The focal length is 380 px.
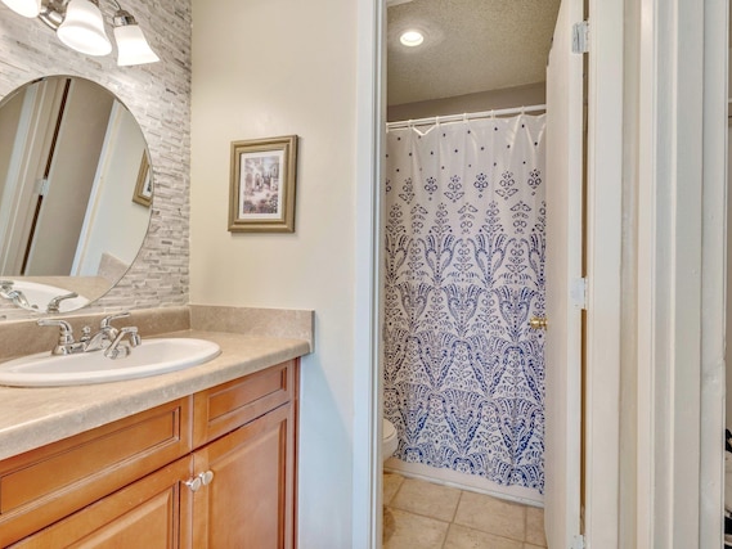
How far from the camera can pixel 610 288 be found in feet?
3.24

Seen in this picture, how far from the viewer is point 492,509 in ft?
6.20

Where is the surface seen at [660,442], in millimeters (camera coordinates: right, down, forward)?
(547, 313, 709)

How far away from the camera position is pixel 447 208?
6.94 feet

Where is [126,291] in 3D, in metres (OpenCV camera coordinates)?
(-0.85, 0.06, 1.36)

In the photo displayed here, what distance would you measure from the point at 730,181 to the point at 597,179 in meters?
0.89

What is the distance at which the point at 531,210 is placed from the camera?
6.37ft

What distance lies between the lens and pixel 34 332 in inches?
43.2

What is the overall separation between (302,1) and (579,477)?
1835 mm

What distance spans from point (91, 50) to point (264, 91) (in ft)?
1.76

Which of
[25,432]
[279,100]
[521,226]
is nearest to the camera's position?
[25,432]

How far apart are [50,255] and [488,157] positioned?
1.90 m

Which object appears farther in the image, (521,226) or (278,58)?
(521,226)

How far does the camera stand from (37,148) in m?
1.14

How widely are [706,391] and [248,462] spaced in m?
1.11

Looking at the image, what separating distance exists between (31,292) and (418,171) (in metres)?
1.78

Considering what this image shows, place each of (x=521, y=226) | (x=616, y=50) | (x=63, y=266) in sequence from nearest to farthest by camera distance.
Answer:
1. (x=616, y=50)
2. (x=63, y=266)
3. (x=521, y=226)

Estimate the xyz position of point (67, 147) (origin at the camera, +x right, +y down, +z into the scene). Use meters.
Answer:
(-0.95, -0.40, 1.22)

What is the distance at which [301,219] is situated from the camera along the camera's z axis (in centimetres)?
141

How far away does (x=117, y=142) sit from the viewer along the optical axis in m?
1.34

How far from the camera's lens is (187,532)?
0.94 meters

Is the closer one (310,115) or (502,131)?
(310,115)

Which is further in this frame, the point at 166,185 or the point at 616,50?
the point at 166,185
